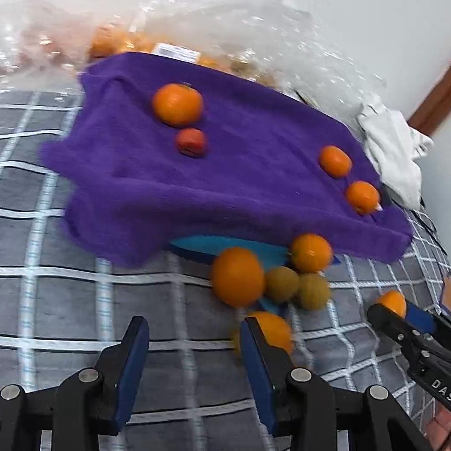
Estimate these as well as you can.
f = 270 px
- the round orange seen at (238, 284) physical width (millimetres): 31
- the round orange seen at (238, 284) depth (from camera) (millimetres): 149
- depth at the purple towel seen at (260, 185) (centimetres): 22.5
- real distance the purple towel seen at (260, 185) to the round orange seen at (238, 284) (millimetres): 113
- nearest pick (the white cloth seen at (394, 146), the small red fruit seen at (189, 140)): small red fruit
